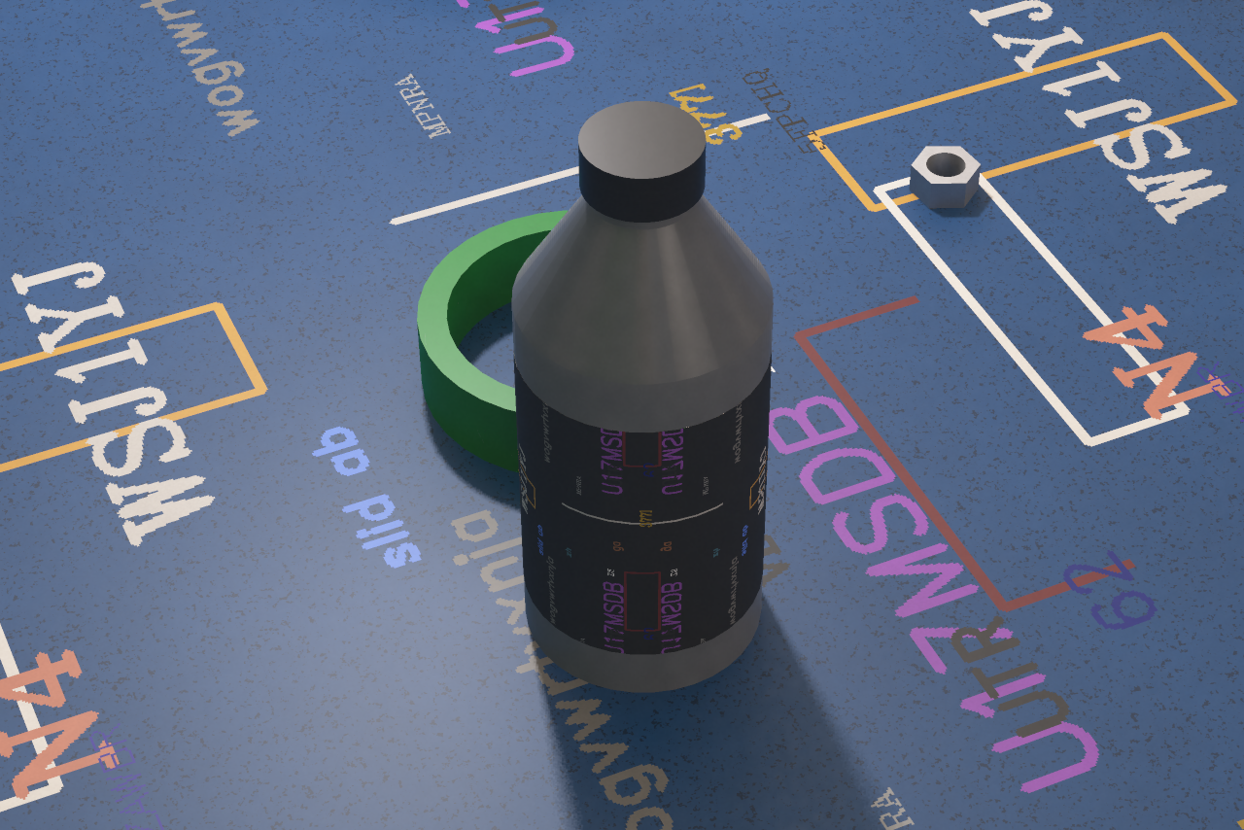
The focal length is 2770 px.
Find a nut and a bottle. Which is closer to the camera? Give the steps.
Nut: pixel (945, 177), depth ~ 87.9 cm
Bottle: pixel (642, 415), depth ~ 66.7 cm
Compare the depths: 66.7 < 87.9
Answer: bottle
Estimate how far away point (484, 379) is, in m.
0.790
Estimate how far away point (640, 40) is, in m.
0.952
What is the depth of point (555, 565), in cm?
71.5
